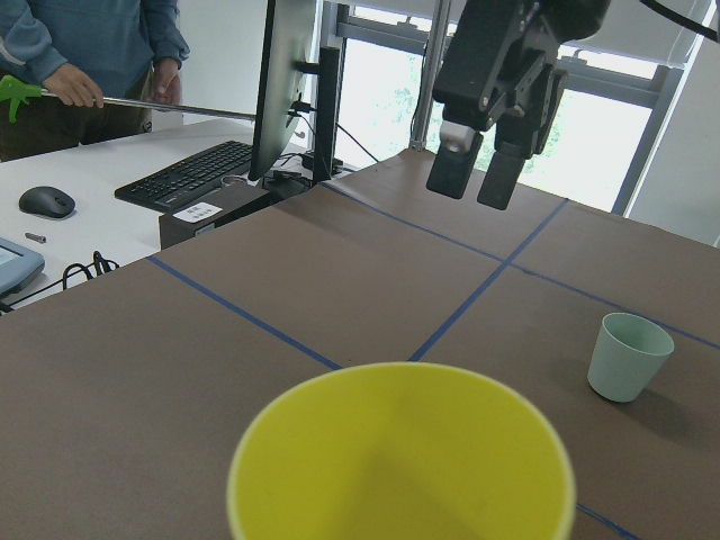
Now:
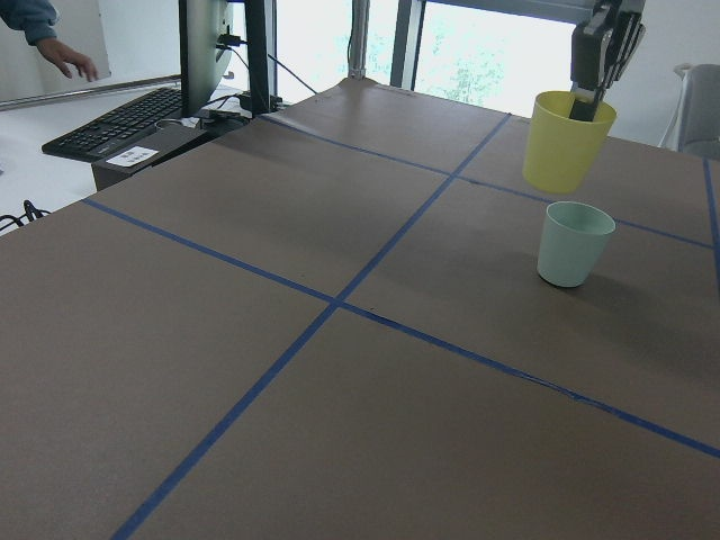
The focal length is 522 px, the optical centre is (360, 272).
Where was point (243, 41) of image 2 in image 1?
[313, 108]
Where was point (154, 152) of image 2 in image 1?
[218, 209]
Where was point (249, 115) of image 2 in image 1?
[309, 175]
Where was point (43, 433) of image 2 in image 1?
[87, 506]
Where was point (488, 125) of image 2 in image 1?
[545, 210]
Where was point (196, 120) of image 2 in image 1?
[259, 180]
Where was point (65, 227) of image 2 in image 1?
[129, 285]
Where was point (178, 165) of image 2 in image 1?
[240, 229]
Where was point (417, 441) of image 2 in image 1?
out of view
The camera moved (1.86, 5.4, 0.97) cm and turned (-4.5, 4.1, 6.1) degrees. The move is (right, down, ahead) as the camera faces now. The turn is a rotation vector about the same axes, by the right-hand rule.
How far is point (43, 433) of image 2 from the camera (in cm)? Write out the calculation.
In image 1: (87, 506)
Lens distortion: small
Corrected for the turn = (87, 506) rotated by (4.5, -4.1, -6.1) degrees = (73, 496)
Disparity in y = 496 - 433 = 63 px
Pixels from centre = 496 - 272 = 224 px
Depth = (focal length * move down - pixels from centre * move ahead) / disparity = (522 * 5.4 - 224 * 0.97) / 63 = (2818.8 - 217.28) / 63 = 2601.52 / 63 = 41.3 cm
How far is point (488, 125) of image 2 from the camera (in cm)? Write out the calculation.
In image 1: (545, 210)
Lens distortion: small
Corrected for the turn = (545, 210) rotated by (4.5, -4.1, -6.1) degrees = (497, 153)
Disparity in y = 153 - 125 = 28 px
Pixels from centre = 153 - 272 = -119 px
Depth = (focal length * move down - pixels from centre * move ahead) / disparity = (522 * 5.4 - (-119) * 0.97) / 28 = (2818.8 - (-115.43)) / 28 = 2934.23 / 28 = 104.8 cm
